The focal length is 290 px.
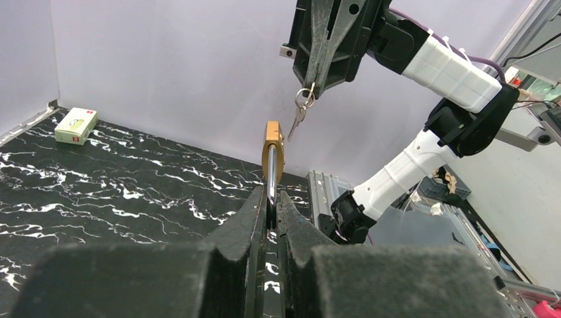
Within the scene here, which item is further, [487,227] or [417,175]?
[487,227]

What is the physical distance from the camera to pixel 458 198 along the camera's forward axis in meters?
2.531

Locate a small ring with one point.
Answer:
(305, 98)

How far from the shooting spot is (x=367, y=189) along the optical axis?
22.38 inches

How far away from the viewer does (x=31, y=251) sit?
45.2 centimetres

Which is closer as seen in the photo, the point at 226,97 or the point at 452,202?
the point at 226,97

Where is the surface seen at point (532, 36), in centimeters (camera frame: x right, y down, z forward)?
(57.5, -28.0, 63.1)

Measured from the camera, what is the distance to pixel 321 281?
0.105ft

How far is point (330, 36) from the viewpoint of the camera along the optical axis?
0.737ft

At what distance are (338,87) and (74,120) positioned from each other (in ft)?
2.157

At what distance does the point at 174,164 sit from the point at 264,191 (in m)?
0.634

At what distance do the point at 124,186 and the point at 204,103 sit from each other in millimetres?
293

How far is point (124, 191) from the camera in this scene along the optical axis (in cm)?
60.6

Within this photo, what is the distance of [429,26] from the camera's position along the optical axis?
663 mm

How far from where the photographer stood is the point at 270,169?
5.75 inches

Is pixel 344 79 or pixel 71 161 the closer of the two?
pixel 344 79

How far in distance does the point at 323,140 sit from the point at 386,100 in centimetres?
19.9

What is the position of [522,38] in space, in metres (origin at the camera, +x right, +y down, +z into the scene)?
(0.558, -0.278, 0.637)
